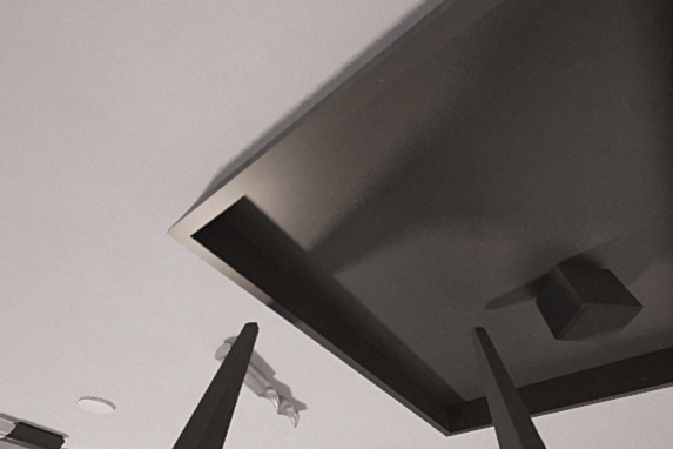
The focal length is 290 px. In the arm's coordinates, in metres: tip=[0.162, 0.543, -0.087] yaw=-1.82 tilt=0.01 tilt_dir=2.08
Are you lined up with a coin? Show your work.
Coin: at (96, 404)
Where the gripper would land: (366, 310)
Gap right in the image ≈ -0.209 m
Gap up in the image ≈ -0.123 m
Image right, in the arm's axes = (cos(yaw), sin(yaw)) = (cos(-1.82), sin(-1.82)) = (-0.247, -0.969)
Image up, in the arm's axes = (-sin(yaw), cos(yaw)) = (0.969, -0.247)
Move = gap right · image right + gap up · image up = -0.209 · (-0.247, -0.969) + (-0.123) · (0.969, -0.247) = (-0.068, 0.233) m
Goal = tip + move = (0.162, 0.543) + (-0.068, 0.233) = (0.094, 0.776) m
Distance to move = √((-0.068)² + 0.233²) = 0.243 m
Lined up (within 0.02 m)? 0.243 ≥ 0.02, so no
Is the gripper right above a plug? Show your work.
Plug: at (29, 436)
Where the gripper would land: (366, 310)
Gap right in the image ≈ -0.292 m
Gap up in the image ≈ -0.175 m
Image right, in the arm's axes = (cos(yaw), sin(yaw)) = (cos(-1.82), sin(-1.82)) = (-0.247, -0.969)
Image up, in the arm's axes = (-sin(yaw), cos(yaw)) = (0.969, -0.247)
Move = gap right · image right + gap up · image up = -0.292 · (-0.247, -0.969) + (-0.175) · (0.969, -0.247) = (-0.097, 0.326) m
Goal = tip + move = (0.162, 0.543) + (-0.097, 0.326) = (0.065, 0.869) m
Distance to move = √((-0.097)² + 0.326²) = 0.340 m
Lined up (within 0.02 m)? 0.340 ≥ 0.02, so no
